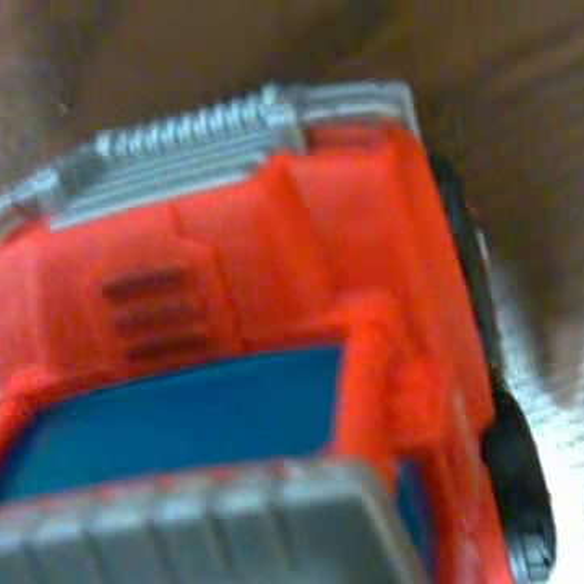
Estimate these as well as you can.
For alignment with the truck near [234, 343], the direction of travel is left.
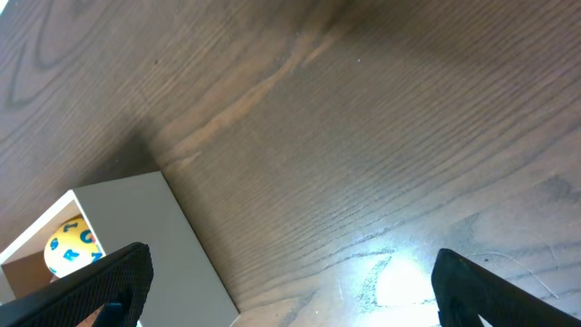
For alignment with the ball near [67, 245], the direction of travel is left.
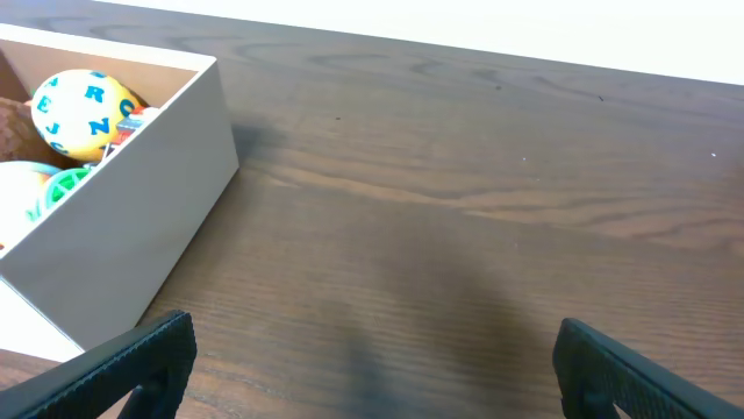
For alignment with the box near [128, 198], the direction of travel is left.
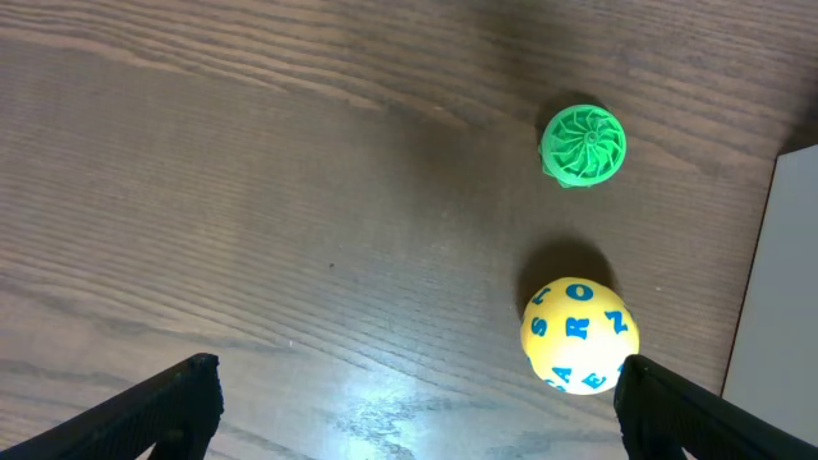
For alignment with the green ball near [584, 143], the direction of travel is right.
